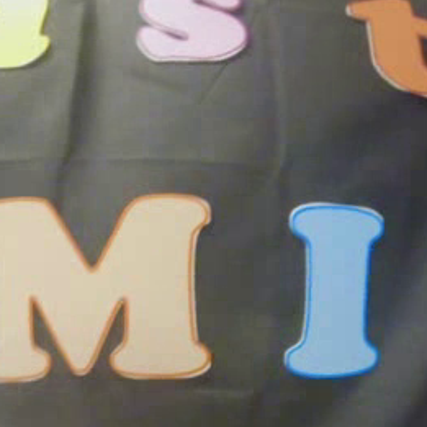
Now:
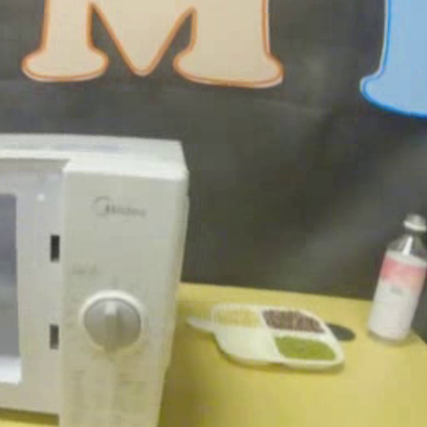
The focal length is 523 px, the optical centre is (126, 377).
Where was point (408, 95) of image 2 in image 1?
[330, 358]
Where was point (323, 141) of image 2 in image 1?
[251, 418]
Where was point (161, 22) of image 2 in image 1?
[96, 316]
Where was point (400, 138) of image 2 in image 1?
[326, 399]
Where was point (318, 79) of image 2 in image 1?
[245, 352]
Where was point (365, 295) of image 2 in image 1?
out of view
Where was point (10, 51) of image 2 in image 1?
out of view
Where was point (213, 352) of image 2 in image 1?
out of view
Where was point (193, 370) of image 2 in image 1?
out of view
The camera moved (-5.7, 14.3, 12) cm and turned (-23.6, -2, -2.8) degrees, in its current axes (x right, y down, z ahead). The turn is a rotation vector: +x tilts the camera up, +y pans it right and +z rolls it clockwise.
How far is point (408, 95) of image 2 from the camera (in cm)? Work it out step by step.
Match in image 1: (330, 358)
Lens distortion: too large to triangulate
Depth by eye ≈ 58.6 cm
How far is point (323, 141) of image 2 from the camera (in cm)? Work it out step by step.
Match in image 1: (251, 418)
Lens distortion: too large to triangulate
Depth by eye ≈ 65.7 cm
